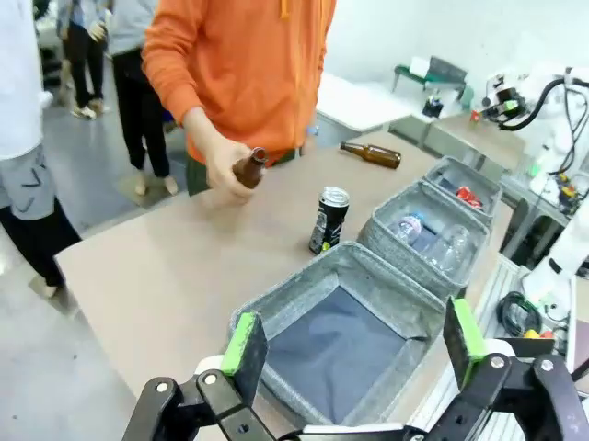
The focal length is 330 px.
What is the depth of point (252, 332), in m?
0.12
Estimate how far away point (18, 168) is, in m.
0.83
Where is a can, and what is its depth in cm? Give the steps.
Pixel: (334, 199)
Edges: (317, 218), (341, 224)
Apparent span = sqrt((341 - 317)**2 + (224 - 218)**2) = 25 px
Real span ~ 4.6 cm
Distance = focal length * real span / apparent span = 330 * 4.6 / 25 = 60.7 cm
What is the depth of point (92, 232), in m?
1.65
